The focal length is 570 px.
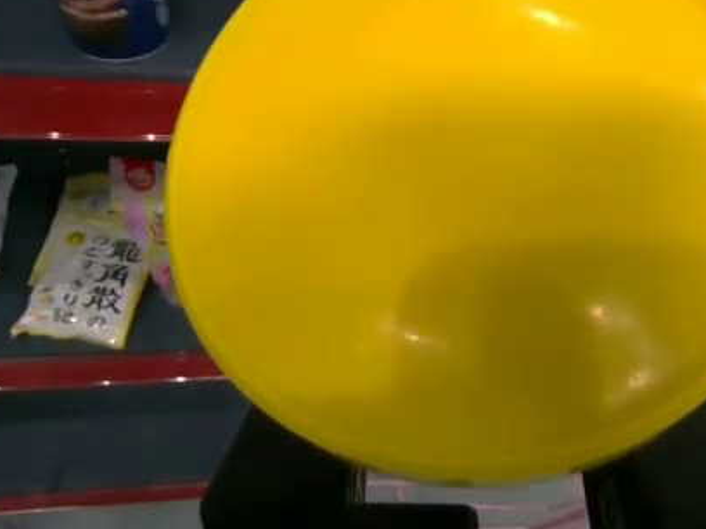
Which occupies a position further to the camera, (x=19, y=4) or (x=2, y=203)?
(x=2, y=203)

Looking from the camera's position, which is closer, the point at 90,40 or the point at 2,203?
the point at 90,40

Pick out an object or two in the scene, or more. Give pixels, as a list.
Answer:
- held can [488,208]

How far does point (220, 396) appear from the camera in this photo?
3.635 feet

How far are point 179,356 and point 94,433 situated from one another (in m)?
0.448

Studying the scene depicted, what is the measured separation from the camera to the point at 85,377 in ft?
2.442

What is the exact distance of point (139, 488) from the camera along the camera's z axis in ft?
3.379

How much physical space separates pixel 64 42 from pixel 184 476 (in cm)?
82.6

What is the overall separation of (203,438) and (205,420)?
0.104 ft

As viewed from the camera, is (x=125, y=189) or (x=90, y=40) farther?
(x=125, y=189)

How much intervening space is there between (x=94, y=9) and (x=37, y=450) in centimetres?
92.6

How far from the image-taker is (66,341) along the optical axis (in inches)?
29.04

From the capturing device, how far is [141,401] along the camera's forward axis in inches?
43.30

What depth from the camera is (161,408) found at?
3.592 feet

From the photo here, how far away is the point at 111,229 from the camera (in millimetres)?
801

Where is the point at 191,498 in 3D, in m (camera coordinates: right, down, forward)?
(-0.300, 0.442, 1.105)

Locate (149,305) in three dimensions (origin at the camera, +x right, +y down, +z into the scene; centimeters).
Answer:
(-26.0, 5.3, 76.8)

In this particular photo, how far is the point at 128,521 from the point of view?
1.087 metres
